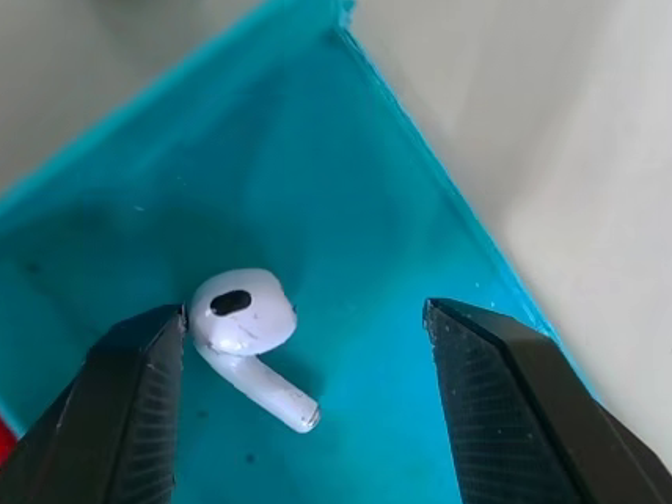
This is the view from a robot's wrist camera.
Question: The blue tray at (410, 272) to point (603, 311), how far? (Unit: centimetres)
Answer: 4.7

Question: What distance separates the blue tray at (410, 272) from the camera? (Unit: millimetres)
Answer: 130

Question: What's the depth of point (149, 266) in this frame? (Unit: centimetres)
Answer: 11.6

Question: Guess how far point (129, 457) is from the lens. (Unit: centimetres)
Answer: 6.4

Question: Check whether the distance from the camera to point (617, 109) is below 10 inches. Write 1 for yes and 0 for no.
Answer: 1

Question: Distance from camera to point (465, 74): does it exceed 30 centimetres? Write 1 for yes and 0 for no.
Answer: 0

